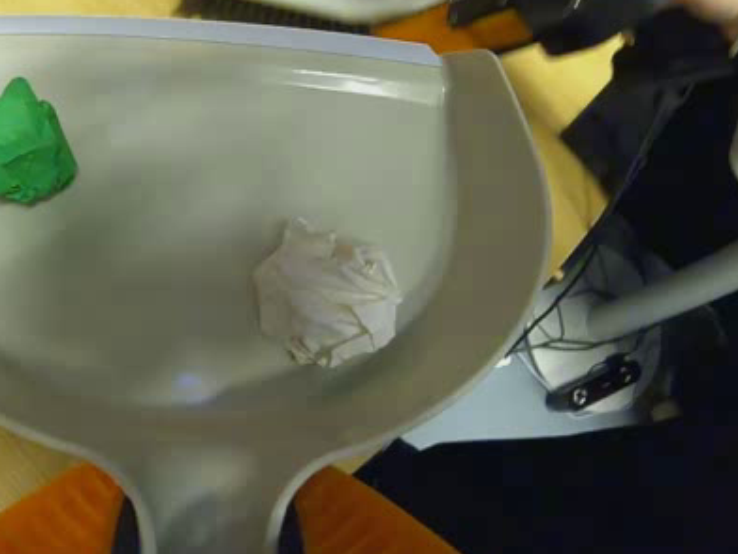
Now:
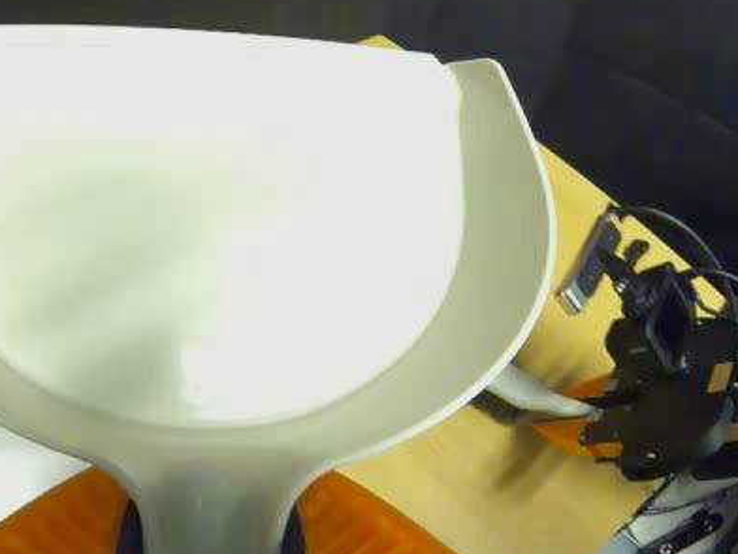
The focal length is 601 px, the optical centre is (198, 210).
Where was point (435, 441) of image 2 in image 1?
hidden
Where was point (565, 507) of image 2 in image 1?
hidden
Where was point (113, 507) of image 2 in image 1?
on the gripper
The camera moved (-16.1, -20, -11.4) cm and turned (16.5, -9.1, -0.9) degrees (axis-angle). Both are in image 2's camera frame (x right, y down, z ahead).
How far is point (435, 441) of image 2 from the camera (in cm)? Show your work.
Match in image 1: hidden, so can't triangulate
Depth by eye ≈ 49.6 cm
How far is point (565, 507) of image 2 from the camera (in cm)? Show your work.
Match in image 1: hidden, so can't triangulate
Depth by eye ≈ 43.4 cm
